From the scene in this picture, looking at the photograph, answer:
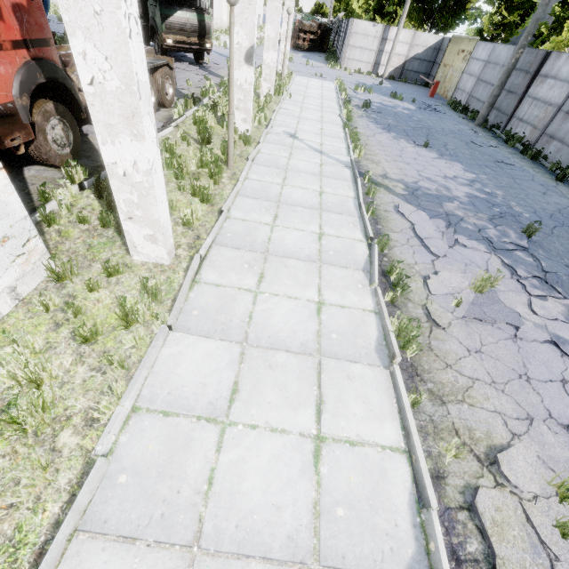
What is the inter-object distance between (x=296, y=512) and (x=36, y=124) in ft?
25.4

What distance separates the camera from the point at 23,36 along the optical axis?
194 inches

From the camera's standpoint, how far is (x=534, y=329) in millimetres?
4723

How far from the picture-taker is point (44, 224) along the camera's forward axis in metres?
4.93

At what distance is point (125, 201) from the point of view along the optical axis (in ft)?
12.8

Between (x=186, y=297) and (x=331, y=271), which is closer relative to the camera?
(x=186, y=297)

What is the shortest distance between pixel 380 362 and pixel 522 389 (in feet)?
6.43

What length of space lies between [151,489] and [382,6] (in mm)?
35844

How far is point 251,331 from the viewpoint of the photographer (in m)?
3.93

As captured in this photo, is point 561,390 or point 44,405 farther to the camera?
point 561,390

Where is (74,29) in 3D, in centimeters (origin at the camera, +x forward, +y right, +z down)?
(270, -200, -242)

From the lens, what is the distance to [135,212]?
158 inches

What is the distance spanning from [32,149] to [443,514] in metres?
8.76

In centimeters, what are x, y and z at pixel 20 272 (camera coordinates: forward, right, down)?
(368, -342, -16)

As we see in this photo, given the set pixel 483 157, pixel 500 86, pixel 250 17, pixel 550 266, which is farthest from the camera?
pixel 500 86

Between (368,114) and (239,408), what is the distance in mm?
16559

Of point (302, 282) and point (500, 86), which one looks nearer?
point (302, 282)

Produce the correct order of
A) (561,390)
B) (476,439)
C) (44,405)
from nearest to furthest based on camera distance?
(44,405), (476,439), (561,390)

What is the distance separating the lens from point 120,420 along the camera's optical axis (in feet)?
9.25

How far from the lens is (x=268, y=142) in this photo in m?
9.59

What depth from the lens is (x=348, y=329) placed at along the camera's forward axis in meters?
4.20

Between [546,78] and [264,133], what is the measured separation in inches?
580

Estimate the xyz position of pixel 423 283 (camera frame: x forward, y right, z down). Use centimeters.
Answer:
(526, 257, -2)
